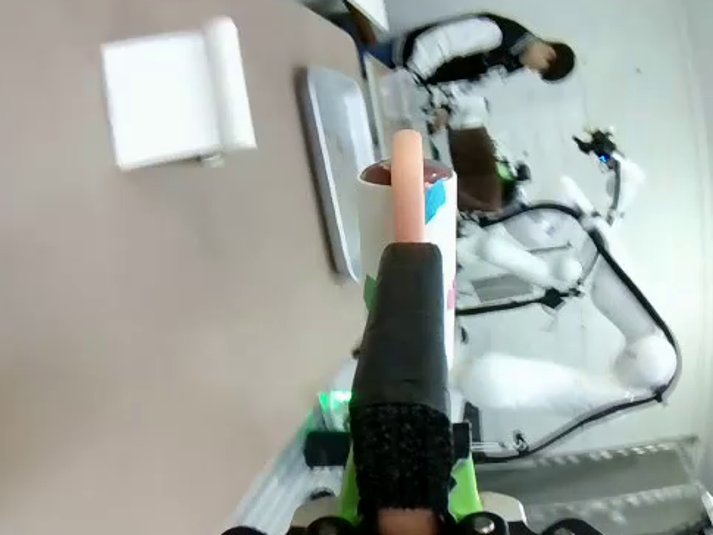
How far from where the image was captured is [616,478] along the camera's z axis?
141.88 inches

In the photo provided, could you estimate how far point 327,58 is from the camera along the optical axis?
934 mm

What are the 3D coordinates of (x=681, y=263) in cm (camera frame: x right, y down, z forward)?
(232.2, -5.0, 333.8)

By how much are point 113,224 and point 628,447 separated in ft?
14.46

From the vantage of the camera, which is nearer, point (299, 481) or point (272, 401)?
point (272, 401)

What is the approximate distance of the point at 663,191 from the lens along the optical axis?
3.29 m

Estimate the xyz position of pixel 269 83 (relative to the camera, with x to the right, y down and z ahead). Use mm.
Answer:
(-116, -246, 679)

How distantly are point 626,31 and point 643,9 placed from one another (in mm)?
219

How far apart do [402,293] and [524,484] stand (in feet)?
14.22

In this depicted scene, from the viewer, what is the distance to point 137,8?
41.3 centimetres

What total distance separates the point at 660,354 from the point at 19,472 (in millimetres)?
1046

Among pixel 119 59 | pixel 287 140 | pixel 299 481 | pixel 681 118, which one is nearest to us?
pixel 119 59

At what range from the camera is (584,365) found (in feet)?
11.77

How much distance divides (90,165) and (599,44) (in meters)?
3.74

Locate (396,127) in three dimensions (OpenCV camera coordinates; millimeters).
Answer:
(173, -619, 2293)

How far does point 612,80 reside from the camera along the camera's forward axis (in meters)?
3.25

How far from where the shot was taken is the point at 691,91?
10.059ft

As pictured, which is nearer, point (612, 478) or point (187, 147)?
point (187, 147)

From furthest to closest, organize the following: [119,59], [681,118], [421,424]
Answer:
[681,118] → [119,59] → [421,424]

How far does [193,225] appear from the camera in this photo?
1.568 ft

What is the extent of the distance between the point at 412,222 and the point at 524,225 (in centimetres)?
103.7

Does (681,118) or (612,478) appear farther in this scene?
(612,478)

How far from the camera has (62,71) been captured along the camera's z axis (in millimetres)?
327
